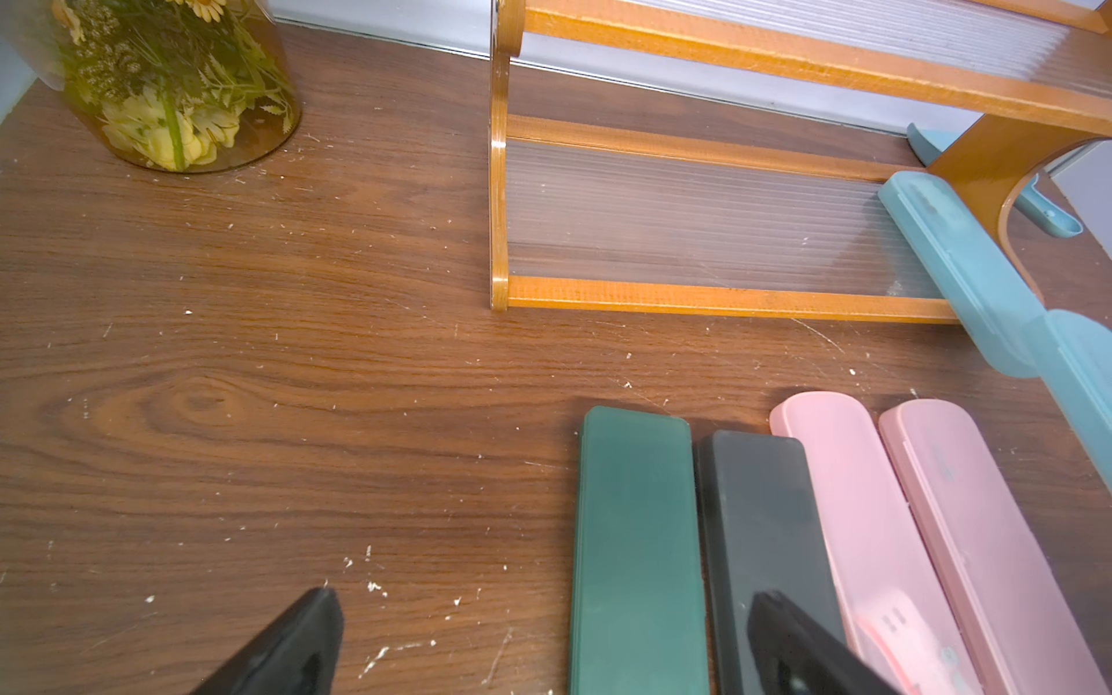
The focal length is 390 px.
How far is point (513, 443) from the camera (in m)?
0.256
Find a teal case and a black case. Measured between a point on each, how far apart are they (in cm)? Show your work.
Teal case: pixel (639, 604), depth ≈ 20.6 cm
Black case: pixel (762, 531), depth ≈ 23.5 cm
Difference in the image plane ≈ 8.4 cm
Depth difference = 23.5 − 20.6 = 2.9 cm
Straight-line distance = √(difference in the image plane² + depth difference²) = √(8.4² + 2.9²) = 8.9 cm
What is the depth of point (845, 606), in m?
0.234
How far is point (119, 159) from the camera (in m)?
0.290
